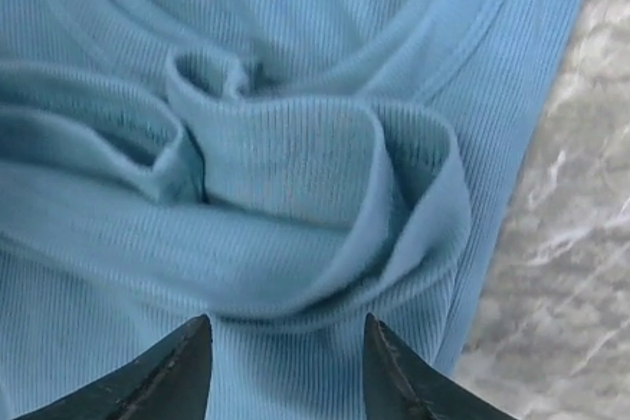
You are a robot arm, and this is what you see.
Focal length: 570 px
The separation between the fingertips and the blue cloth at (256, 124) measures 0.05 m.
